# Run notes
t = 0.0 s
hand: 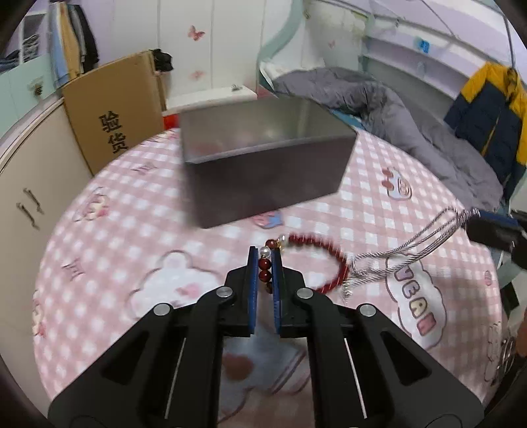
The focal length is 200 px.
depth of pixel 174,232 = 159 mm.
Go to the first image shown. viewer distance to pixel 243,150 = 124 mm.
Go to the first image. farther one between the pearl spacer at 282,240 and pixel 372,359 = The pearl spacer at 282,240.
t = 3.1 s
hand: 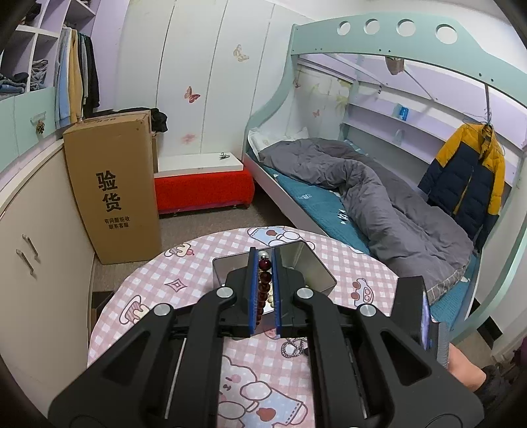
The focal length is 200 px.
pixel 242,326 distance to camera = 66 mm.
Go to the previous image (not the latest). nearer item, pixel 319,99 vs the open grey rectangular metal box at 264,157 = The open grey rectangular metal box at 264,157.
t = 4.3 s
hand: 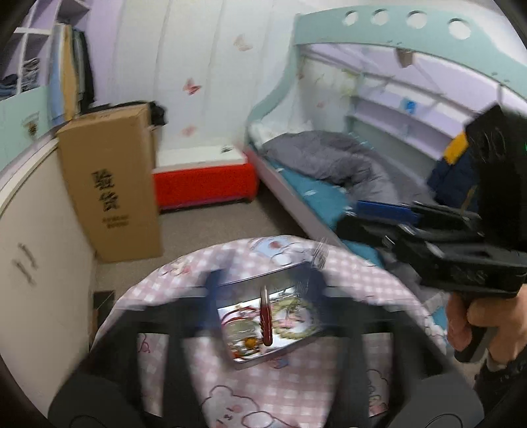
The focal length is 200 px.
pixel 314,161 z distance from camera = 1280 mm.
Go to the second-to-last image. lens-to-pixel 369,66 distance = 1618 mm.
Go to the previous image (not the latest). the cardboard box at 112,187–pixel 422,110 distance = 2325 mm.
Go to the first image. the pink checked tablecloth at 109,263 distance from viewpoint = 130 mm.
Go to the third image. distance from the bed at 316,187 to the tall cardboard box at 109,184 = 1120 mm.
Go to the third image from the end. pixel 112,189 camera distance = 186 mm.
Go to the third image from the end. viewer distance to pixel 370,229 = 170 mm.
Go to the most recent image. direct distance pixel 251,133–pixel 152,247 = 1122 mm.
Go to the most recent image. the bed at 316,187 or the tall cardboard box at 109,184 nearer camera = The tall cardboard box.
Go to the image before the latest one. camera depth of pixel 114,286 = 850 mm.
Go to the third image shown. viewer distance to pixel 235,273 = 306 mm.
